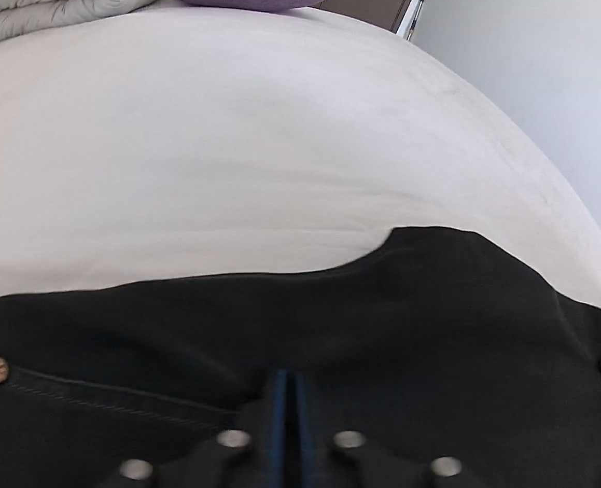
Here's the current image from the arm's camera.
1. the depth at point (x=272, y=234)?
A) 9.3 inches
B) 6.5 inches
B) 6.5 inches
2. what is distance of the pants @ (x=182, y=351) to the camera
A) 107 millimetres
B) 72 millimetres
A) 107 millimetres
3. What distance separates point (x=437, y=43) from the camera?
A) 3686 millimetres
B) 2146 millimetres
B) 2146 millimetres
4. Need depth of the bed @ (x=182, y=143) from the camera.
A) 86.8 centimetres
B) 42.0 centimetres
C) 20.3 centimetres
C) 20.3 centimetres
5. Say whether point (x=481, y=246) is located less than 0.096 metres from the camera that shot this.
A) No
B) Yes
A) No
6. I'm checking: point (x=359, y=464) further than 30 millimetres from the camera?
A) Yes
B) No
A) Yes
